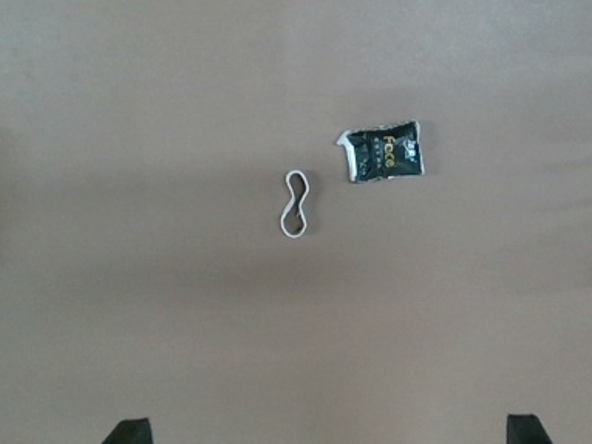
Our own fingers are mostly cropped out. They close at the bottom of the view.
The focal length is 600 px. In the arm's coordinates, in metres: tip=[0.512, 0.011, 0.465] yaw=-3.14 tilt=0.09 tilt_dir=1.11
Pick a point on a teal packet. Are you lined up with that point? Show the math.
Teal packet: pixel (385, 152)
Spot straight below the gripper: (373, 181)
Gap right in the image: about 0.013 m
Gap up in the image: about 0.029 m
Image right, in the arm's axes = (cos(yaw), sin(yaw)) = (cos(-3.14), sin(-3.14)) = (-1.000, -0.002)
Image up, in the arm's axes = (-sin(yaw), cos(yaw)) = (0.002, -1.000)
Move = gap right * image right + gap up * image up = 0.013 * (-1.000, -0.002) + 0.029 * (0.002, -1.000) = (-0.013, -0.029) m
New position = tip + move = (0.512, 0.011) + (-0.013, -0.029) = (0.499, -0.018) m
Distance to move = sqrt((-0.013)^2 + (-0.029)^2) = 0.032 m
Lined up (within 0.02 m)? 0.032 >= 0.02, so no
